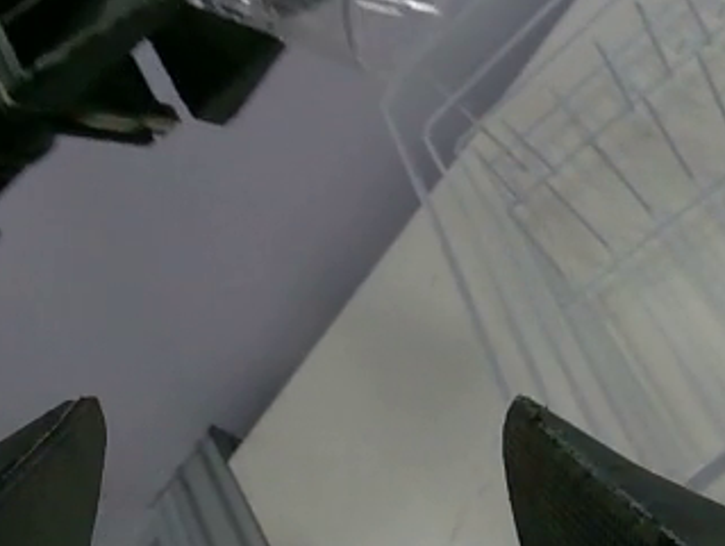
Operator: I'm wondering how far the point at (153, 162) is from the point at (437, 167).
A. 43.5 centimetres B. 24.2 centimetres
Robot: B. 24.2 centimetres
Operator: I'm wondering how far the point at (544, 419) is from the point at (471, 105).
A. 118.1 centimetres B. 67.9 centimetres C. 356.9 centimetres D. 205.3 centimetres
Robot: B. 67.9 centimetres
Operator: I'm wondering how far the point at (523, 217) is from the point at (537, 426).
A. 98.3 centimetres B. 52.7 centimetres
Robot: B. 52.7 centimetres
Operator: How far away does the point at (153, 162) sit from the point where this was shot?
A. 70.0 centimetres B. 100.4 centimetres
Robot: A. 70.0 centimetres
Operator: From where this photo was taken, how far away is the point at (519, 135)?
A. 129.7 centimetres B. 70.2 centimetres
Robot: B. 70.2 centimetres
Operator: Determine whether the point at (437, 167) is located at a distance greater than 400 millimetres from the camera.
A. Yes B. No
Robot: A. Yes
